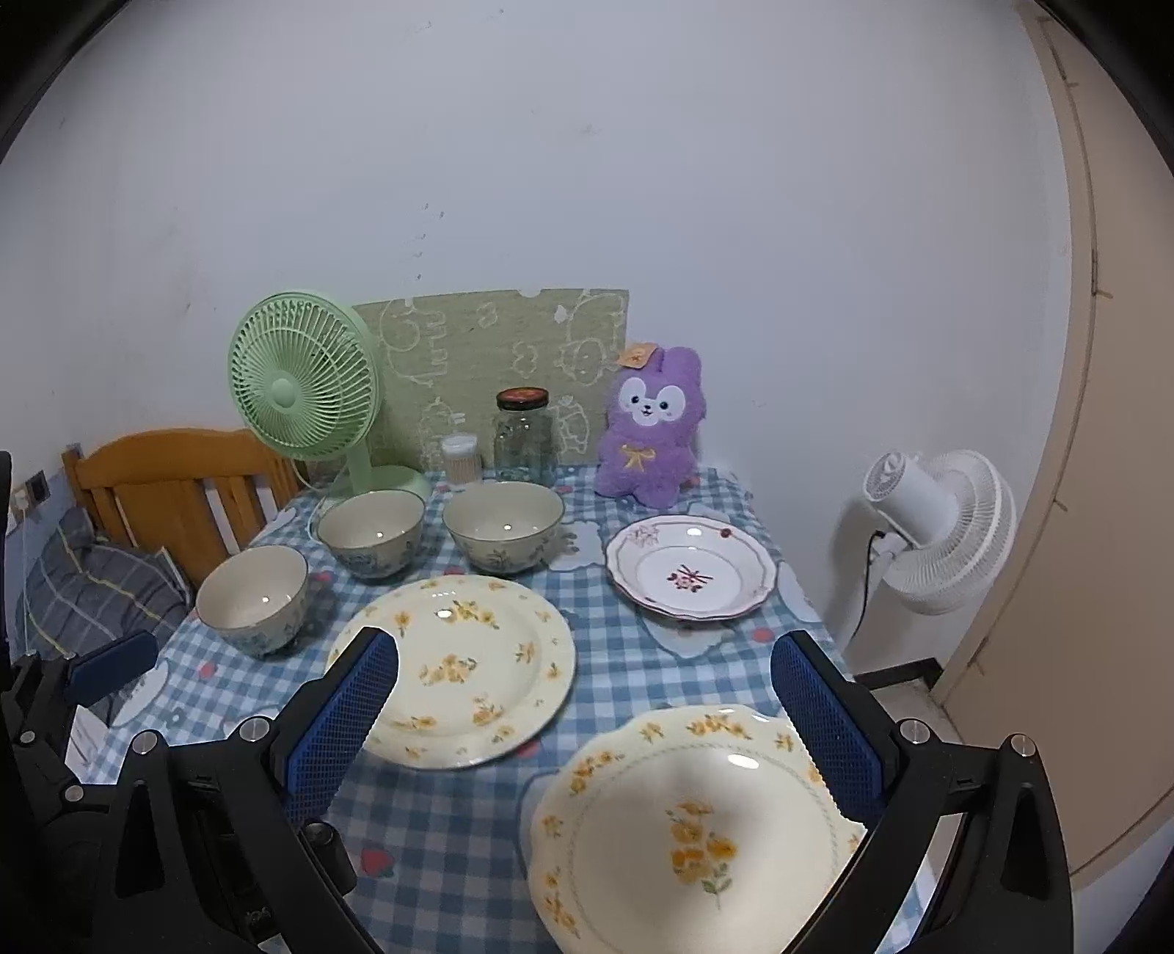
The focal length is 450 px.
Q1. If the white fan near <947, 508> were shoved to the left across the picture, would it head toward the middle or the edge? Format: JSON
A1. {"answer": "the middle"}

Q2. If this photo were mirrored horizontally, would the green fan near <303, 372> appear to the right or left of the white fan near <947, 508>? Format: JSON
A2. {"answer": "right"}

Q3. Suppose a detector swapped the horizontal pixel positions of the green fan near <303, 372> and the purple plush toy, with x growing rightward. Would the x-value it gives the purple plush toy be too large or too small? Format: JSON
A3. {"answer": "too small"}

